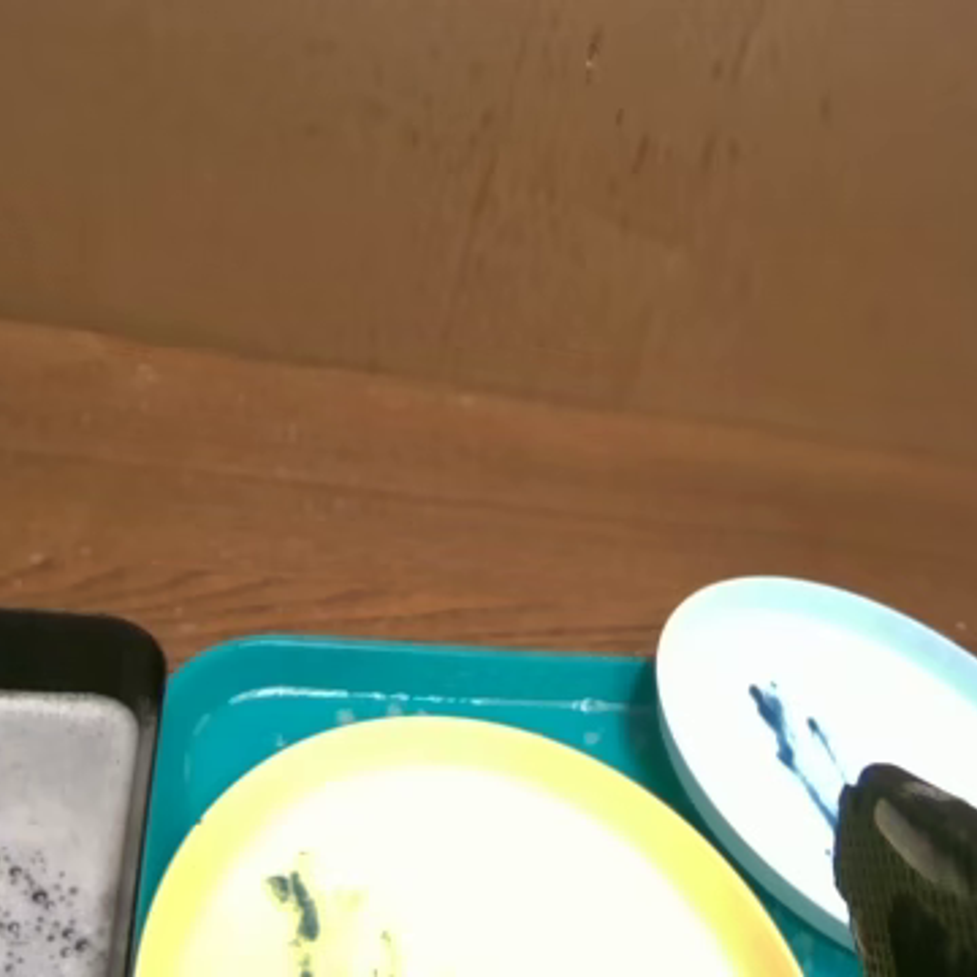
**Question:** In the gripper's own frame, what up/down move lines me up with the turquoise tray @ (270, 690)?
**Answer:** 14.3cm down

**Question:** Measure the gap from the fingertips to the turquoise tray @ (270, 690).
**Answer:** 25.0cm

